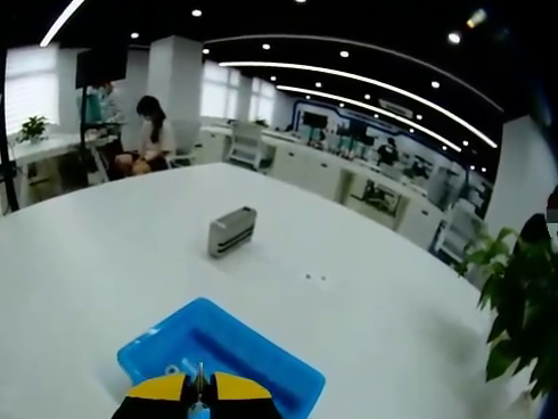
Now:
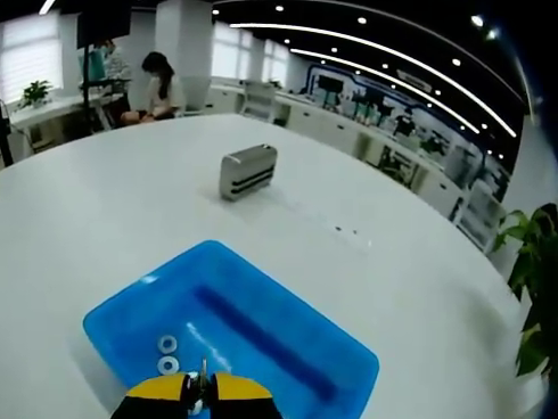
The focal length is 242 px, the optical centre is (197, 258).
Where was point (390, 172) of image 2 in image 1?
[374, 203]
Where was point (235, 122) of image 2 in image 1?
[221, 173]
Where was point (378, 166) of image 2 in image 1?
[362, 198]
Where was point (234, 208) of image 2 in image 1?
[219, 264]
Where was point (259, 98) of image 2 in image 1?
[245, 140]
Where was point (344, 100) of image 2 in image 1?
[329, 134]
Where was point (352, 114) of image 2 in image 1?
[336, 148]
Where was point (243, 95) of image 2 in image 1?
[230, 136]
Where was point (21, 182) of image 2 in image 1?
[30, 229]
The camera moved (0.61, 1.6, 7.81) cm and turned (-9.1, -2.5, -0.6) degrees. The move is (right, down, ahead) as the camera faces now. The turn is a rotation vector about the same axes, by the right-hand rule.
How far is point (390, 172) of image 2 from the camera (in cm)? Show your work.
Match in image 1: (374, 203)
Lens distortion: too large to triangulate
Depth by eye ≈ 300.5 cm
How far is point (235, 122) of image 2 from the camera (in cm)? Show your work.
Match in image 1: (221, 173)
Lens distortion: too large to triangulate
Depth by eye ≈ 78.1 cm
